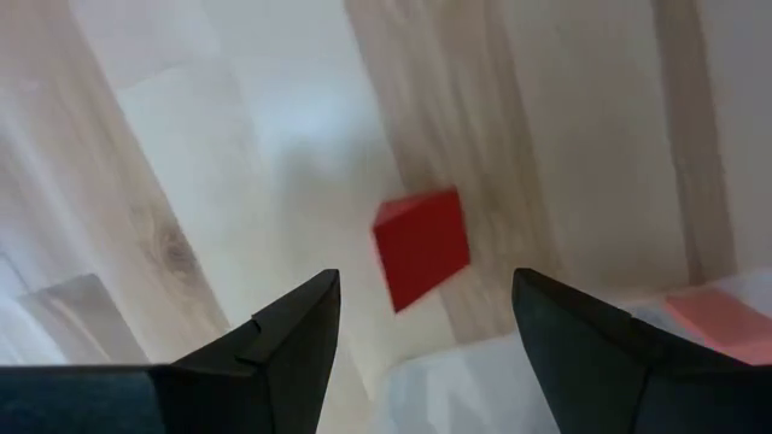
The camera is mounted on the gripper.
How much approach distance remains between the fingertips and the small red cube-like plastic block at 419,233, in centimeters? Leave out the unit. 2.0
